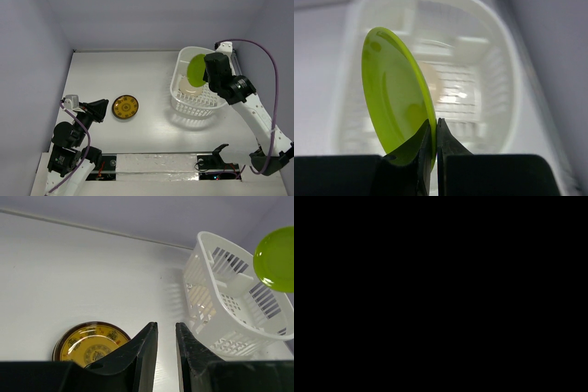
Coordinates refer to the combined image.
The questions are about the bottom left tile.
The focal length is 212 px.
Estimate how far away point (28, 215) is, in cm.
60.2
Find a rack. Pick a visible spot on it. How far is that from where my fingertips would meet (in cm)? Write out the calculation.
Where the fingertips would meet: pixel (165, 326), depth ≈ 14.9 cm
Rack: pixel (238, 305), depth ≈ 80.1 cm
Ahead = object depth - fingertip depth = 80.1 - 14.9 = 65.2 cm
Right of the fingertips ≈ 24.9 cm
Down from the fingertips ≈ -0.7 cm
Straight-line distance = sqrt(ahead^2 + right^2 + down^2) = sqrt(65.2^2 + 24.9^2 + (-0.7)^2) = 69.8 cm
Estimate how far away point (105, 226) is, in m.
0.734
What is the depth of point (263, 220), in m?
0.954
